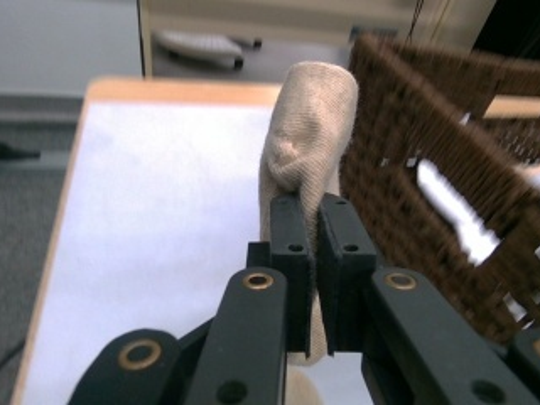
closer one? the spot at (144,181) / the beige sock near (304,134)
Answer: The closer one is the beige sock near (304,134).
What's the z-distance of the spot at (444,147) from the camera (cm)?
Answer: The spot at (444,147) sits about 18.6 centimeters away.
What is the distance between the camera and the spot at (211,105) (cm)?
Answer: The spot at (211,105) sits about 39.8 centimeters away.
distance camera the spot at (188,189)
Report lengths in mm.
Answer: 293 millimeters.
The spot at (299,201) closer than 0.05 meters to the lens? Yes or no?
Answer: no
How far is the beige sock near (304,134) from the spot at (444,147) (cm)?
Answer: Approximately 10.9 centimeters.
